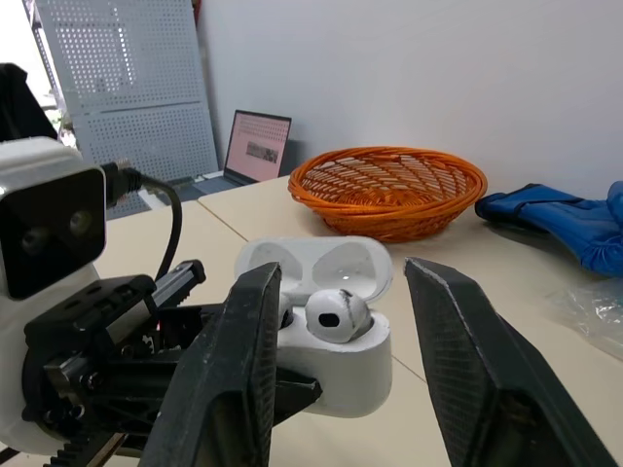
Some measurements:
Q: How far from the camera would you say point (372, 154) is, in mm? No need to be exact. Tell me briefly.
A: Somewhere near 650 mm.
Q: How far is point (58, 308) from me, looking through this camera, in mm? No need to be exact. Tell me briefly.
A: Point (58, 308) sits about 135 mm away.
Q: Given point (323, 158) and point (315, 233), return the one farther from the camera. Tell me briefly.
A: Point (323, 158), by depth.
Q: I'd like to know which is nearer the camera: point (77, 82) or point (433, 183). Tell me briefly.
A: Point (433, 183), it seems.
